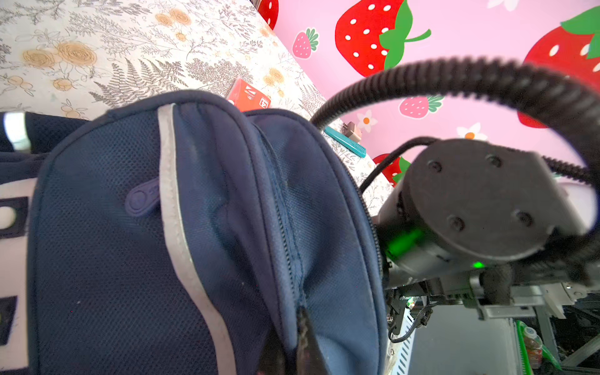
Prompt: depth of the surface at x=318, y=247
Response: Its depth is about 0.097 meters.

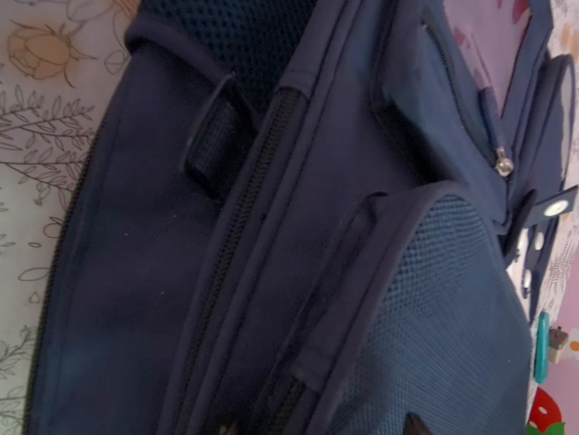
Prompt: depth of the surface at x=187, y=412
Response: Its depth is about 0.084 meters.

